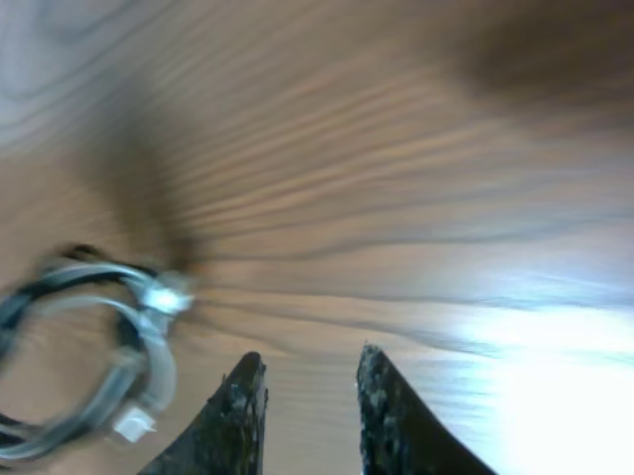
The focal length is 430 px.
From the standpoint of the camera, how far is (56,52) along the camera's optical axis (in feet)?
0.95

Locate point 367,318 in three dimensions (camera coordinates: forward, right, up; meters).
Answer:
(0.194, 0.023, -0.036)

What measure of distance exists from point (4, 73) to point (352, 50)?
0.34 meters

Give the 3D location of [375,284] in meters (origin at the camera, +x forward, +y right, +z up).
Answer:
(0.187, 0.025, -0.020)

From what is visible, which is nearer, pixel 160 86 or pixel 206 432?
pixel 206 432

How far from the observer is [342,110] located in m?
0.17

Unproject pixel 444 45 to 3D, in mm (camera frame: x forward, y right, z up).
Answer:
(146, 43, 65)

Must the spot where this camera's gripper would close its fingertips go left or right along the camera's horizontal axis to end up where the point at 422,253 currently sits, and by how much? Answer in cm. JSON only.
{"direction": "right", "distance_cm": 4.5}

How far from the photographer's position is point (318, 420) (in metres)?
0.23

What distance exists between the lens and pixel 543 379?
0.510ft

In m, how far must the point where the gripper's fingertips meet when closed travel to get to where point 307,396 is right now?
0.15

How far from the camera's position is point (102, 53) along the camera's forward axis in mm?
259

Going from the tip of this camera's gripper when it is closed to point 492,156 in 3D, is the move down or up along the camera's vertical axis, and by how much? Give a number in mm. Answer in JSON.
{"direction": "up", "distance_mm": 62}

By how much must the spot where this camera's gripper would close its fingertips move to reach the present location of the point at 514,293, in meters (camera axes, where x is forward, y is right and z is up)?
(0.059, 0.073, 0.015)

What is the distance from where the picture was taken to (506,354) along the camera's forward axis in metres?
0.16

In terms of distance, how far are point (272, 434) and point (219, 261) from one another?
0.11 metres

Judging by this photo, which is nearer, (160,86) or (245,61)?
(245,61)

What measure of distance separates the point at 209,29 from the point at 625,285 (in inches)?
7.85

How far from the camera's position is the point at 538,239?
0.14m

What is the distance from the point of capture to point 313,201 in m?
0.19

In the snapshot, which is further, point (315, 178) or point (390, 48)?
point (315, 178)

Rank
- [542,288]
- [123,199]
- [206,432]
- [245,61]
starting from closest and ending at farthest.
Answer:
[206,432], [542,288], [245,61], [123,199]

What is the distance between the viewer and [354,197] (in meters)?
0.18

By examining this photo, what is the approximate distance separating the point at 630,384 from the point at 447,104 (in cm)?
10.9

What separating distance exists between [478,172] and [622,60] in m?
0.05

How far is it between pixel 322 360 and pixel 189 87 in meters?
0.16

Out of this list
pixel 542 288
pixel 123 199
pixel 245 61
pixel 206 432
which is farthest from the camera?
pixel 123 199
